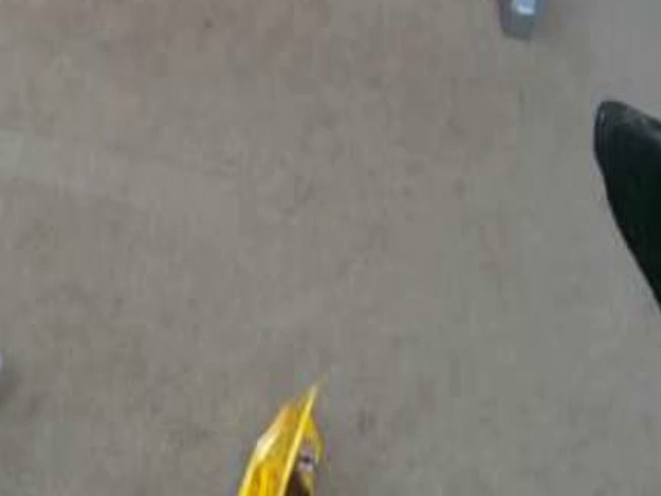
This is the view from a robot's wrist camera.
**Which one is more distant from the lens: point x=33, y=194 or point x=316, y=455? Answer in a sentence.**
Given point x=33, y=194 and point x=316, y=455, the farther one from the lens is point x=33, y=194.

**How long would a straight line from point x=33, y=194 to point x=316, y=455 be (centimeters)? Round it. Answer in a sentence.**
distance from point x=33, y=194 to point x=316, y=455 is roughly 29 centimeters

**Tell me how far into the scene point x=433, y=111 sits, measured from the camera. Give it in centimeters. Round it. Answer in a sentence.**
The camera is separated from point x=433, y=111 by 80 centimeters.

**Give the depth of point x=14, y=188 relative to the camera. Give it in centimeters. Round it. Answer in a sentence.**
Along the camera's viewing axis, point x=14, y=188 is 61 centimeters out.

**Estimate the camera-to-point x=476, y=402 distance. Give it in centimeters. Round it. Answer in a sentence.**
The distance from the camera to point x=476, y=402 is 58 centimeters.

